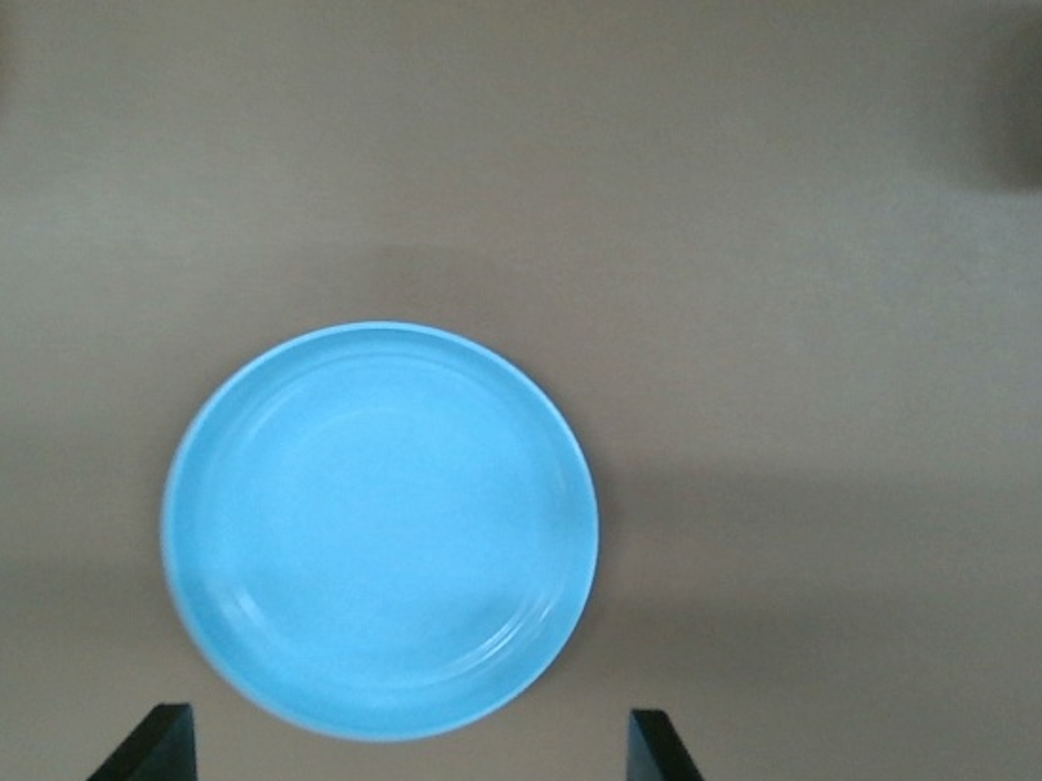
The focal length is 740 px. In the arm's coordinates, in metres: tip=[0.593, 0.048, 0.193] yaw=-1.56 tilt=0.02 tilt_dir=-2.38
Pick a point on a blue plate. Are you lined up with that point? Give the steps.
Blue plate: at (381, 531)
Spot straight below the gripper: (434, 529)
Gap right in the image ≈ -0.026 m
Gap up in the image ≈ 0.000 m
Image right, in the arm's axes = (cos(yaw), sin(yaw)) = (cos(-1.56), sin(-1.56)) = (0.011, -1.000)
Image up, in the arm's axes = (-sin(yaw), cos(yaw)) = (1.000, 0.011)
Move = gap right * image right + gap up * image up = -0.026 * (0.011, -1.000) + 0.000 * (1.000, 0.011) = (0.000, 0.026) m
Goal = tip + move = (0.593, 0.048) + (0.000, 0.026) = (0.593, 0.074) m
Length of the move = sqrt(0.000^2 + 0.026^2) = 0.026 m
Lined up (within 0.02 m)? 0.026 >= 0.02, so no
